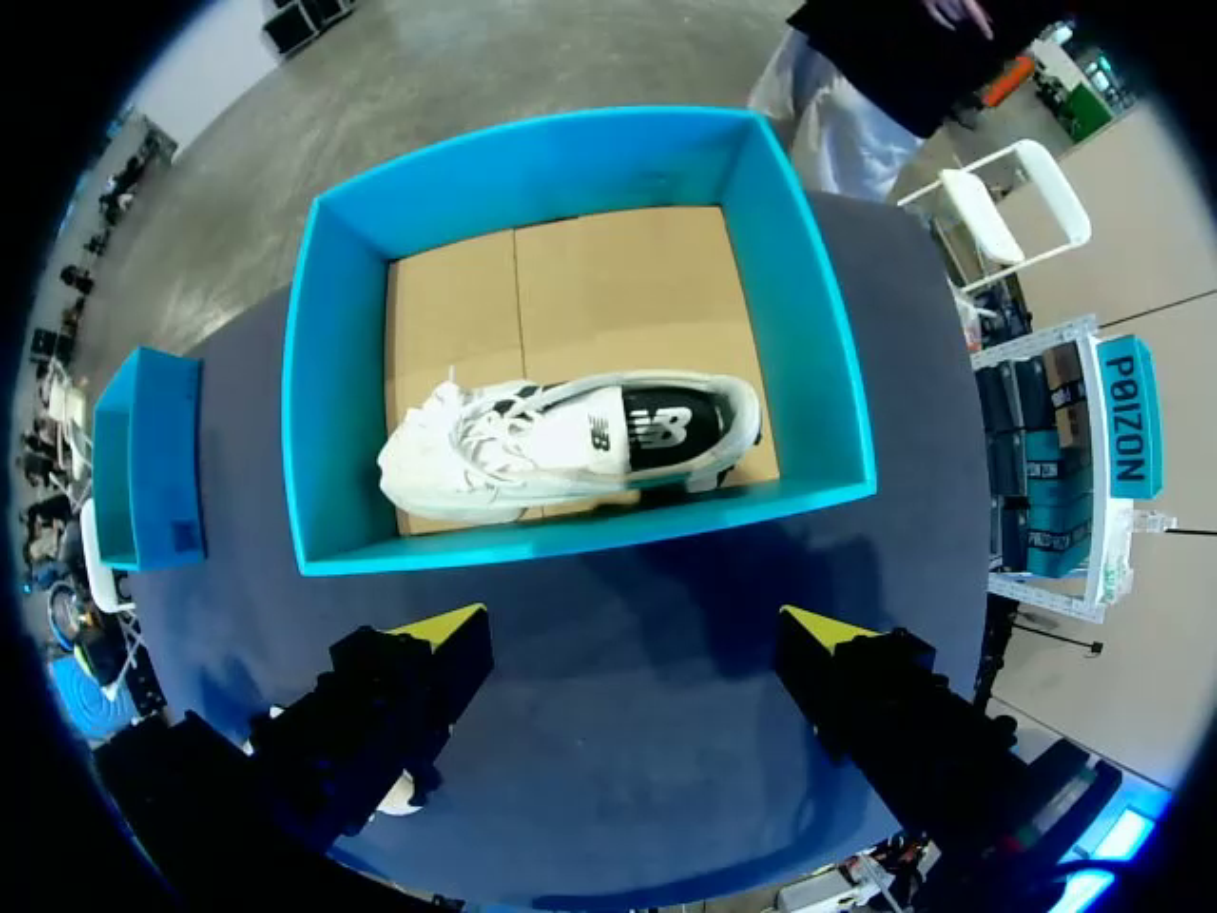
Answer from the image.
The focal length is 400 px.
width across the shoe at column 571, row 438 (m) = 0.07
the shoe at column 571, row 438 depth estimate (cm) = 24
